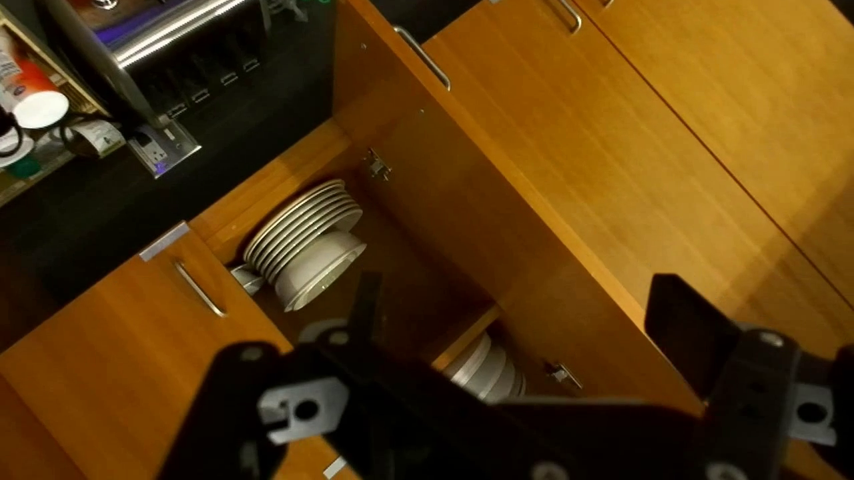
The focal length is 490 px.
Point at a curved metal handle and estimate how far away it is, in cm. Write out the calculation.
Pixel: (179, 265)
Opposite edges: (174, 261), (223, 317)
Apparent size = √((223 - 174)² + (317 - 261)²) = 74 px
Real size ≈ 10.7 cm
Distance from the camera = focal length × real size / apparent size = 490 × 10.7 / 74 = 70.9 cm
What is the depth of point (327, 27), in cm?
116.0
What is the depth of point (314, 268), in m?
0.810
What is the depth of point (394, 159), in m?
0.699
